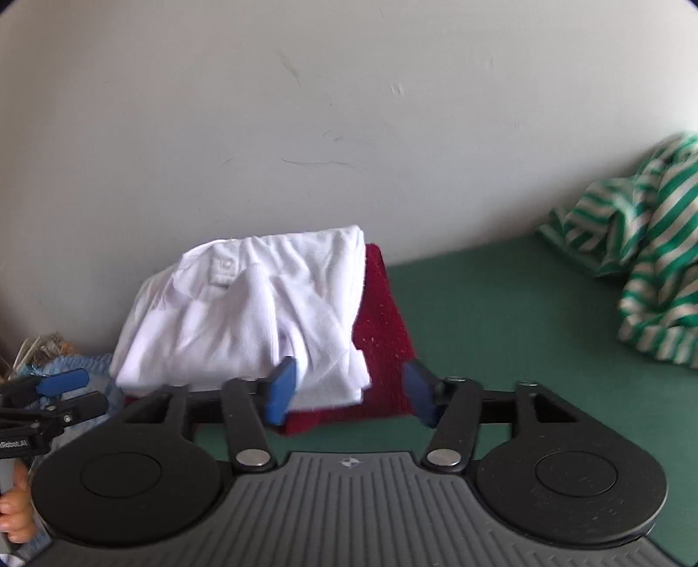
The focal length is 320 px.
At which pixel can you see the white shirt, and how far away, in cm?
(244, 314), 20.1 cm

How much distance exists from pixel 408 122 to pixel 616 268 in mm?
222

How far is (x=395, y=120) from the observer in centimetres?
26.5

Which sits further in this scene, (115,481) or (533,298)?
(533,298)

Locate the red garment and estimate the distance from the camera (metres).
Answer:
(384,332), 0.206 metres

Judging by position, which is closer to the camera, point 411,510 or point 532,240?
point 411,510

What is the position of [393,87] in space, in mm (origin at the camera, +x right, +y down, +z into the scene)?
(35, -173, 245)

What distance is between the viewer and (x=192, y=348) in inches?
8.22

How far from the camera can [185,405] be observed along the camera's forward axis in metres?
0.074

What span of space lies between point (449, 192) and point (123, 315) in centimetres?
60.6

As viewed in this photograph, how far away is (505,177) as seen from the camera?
28.1 cm

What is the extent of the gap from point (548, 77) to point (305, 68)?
0.220 m

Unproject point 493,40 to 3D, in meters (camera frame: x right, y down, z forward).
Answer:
(0.120, -0.209, 0.200)

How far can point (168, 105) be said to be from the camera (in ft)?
0.878

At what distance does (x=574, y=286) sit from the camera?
22.9cm

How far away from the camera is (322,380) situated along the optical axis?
0.186 m

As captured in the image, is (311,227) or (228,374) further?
(311,227)

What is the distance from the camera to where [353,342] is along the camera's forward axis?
0.683 ft

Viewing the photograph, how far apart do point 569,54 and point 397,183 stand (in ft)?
0.726
